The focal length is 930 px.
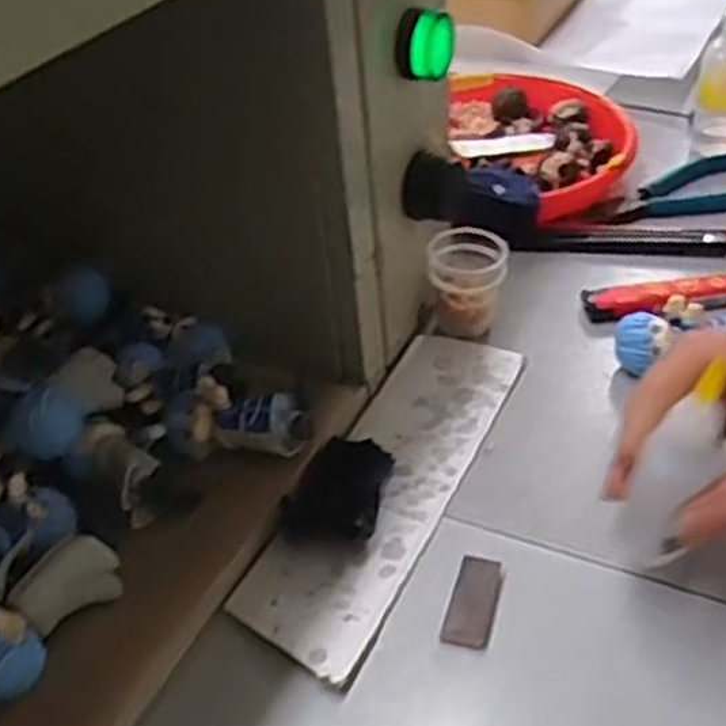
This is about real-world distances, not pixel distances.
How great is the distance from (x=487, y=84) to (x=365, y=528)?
0.39 m

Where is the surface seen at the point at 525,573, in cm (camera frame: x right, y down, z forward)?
(6.0, 7.8, 34.5)

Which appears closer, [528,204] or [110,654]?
[110,654]

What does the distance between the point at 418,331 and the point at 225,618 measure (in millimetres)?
187

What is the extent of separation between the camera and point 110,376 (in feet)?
1.30

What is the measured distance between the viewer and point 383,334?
0.42 m

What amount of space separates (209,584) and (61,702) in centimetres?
6.2

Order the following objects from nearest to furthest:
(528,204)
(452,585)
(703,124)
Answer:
1. (452,585)
2. (528,204)
3. (703,124)

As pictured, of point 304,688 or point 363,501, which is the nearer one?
point 304,688

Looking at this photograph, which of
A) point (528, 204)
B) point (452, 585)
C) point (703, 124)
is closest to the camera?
point (452, 585)

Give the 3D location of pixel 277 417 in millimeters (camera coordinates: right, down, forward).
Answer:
(-34, 22, 378)

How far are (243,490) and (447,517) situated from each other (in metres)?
0.08

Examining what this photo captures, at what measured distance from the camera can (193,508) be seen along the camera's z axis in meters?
0.37

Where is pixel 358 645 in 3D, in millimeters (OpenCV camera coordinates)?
(-1, 98, 325)

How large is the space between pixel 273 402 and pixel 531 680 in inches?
5.74

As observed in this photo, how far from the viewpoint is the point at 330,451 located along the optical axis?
0.39 metres

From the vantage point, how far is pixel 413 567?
0.35 meters

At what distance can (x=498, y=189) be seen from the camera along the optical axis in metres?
0.50

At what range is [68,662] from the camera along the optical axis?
1.072 ft

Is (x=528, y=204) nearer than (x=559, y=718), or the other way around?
(x=559, y=718)

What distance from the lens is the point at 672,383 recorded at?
299mm

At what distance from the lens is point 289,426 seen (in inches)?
14.88

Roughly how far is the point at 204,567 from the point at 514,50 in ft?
1.65
